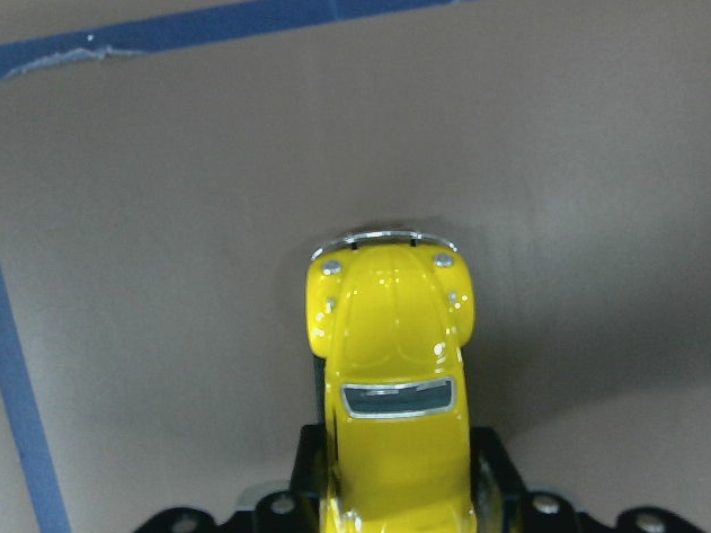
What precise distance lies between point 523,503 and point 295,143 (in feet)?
0.374

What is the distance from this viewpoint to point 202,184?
0.524ft

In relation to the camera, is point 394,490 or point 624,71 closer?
point 394,490

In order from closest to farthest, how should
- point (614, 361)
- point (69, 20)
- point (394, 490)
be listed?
point (394, 490), point (69, 20), point (614, 361)

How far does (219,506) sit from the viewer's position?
0.568 ft

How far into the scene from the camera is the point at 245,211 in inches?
6.34

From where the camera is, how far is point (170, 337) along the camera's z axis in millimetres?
165

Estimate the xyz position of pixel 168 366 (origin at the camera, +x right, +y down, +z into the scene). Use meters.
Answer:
(-0.060, 0.032, 0.166)

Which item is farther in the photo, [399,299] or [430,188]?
[430,188]

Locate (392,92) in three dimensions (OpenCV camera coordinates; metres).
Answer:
(0.011, -0.053, 0.158)

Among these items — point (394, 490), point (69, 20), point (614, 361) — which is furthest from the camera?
point (614, 361)

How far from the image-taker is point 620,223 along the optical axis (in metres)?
0.166

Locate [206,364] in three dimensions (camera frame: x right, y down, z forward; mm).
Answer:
(-47, 31, 167)

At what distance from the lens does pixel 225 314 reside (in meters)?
0.165

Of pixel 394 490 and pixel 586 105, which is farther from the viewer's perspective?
pixel 586 105

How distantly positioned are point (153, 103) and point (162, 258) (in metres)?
0.047

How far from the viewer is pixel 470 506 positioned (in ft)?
0.415

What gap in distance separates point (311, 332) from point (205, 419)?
0.180ft

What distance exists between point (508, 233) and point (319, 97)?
73 millimetres

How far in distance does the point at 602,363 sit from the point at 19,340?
7.38 inches

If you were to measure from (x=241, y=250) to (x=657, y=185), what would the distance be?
13.3cm

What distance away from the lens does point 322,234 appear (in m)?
0.163

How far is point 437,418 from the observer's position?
0.424 ft
